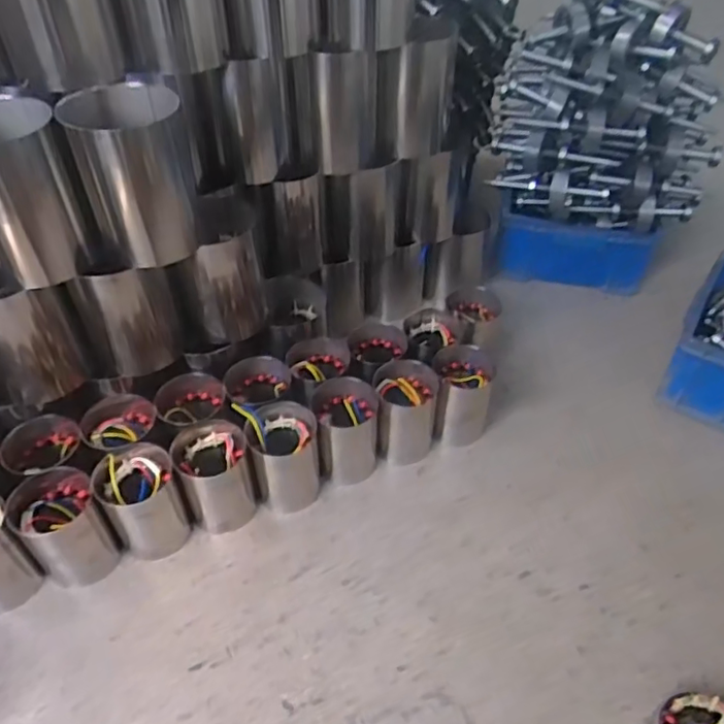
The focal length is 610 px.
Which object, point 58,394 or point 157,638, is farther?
point 58,394

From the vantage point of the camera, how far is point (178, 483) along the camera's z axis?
75.3 cm

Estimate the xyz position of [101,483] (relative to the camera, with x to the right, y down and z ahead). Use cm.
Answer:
(-30.8, 14.4, 74.0)

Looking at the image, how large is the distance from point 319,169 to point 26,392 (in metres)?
0.486

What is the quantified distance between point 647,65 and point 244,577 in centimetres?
98.0

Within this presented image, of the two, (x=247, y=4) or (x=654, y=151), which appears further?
(x=654, y=151)

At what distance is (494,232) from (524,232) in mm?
68

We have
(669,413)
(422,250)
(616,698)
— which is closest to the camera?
(616,698)

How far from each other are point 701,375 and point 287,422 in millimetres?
600

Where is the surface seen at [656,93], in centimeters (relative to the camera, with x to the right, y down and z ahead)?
(46.6, -42.4, 96.5)

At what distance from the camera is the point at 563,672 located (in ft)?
2.235

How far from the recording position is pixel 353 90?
32.39 inches

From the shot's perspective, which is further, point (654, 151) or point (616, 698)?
point (654, 151)

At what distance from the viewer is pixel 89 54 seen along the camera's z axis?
68.7cm

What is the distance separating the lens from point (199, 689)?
2.231ft

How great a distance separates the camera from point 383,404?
32.79 inches

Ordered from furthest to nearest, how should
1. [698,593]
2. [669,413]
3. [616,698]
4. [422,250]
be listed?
1. [422,250]
2. [669,413]
3. [698,593]
4. [616,698]

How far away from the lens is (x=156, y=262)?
747 mm

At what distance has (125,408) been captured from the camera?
0.830 metres

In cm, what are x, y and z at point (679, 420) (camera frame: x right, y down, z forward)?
(47.8, 8.8, 90.5)

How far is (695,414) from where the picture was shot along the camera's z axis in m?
0.912

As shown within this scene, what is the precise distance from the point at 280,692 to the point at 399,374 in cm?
43.2

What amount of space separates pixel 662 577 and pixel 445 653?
0.294 m
